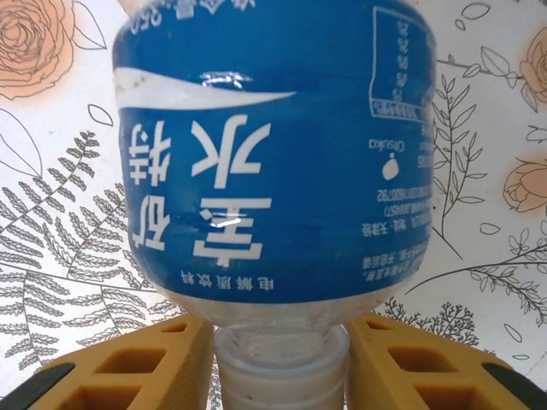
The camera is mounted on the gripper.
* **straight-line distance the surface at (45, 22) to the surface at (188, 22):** 8.5 cm
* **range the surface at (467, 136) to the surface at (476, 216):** 2.7 cm
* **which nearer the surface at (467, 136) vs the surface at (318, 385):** the surface at (318, 385)
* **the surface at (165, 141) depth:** 5.1 cm
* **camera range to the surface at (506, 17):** 10.6 cm
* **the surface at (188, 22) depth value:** 4.8 cm
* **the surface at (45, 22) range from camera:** 10.3 cm
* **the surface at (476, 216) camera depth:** 11.3 cm
